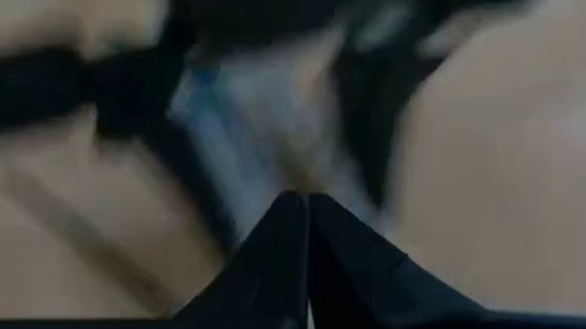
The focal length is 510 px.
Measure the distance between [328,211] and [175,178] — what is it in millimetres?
78

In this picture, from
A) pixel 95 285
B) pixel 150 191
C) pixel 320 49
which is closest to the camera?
pixel 95 285

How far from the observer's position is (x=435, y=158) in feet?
0.821

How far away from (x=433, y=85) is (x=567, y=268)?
4.16 inches

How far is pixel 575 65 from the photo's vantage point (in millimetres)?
286

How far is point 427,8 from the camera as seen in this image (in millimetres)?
163

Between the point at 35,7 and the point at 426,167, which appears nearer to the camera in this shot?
the point at 426,167

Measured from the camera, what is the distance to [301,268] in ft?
0.240

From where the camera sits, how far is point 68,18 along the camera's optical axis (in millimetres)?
295

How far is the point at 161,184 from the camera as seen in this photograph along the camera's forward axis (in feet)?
0.777

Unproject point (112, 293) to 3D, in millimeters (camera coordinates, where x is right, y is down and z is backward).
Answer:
(-74, 53, -209)

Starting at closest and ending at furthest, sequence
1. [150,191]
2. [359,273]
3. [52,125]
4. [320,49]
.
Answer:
[359,273] < [52,125] < [150,191] < [320,49]

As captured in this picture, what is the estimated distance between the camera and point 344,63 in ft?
0.606

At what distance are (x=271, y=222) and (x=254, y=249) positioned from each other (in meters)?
0.011

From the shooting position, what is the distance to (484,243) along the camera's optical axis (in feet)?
0.748

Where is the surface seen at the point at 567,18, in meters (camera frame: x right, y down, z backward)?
(0.160, -0.086, -0.305)

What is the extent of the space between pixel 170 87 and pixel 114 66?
1.7 cm

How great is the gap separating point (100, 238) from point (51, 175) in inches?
1.73

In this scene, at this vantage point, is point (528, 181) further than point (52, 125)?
Yes

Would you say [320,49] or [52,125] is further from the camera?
[320,49]

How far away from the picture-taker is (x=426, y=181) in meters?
0.243

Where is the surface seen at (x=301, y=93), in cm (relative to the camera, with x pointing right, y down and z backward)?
(0.4, -3.7, -26.6)

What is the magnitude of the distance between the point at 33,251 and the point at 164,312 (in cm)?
6.5
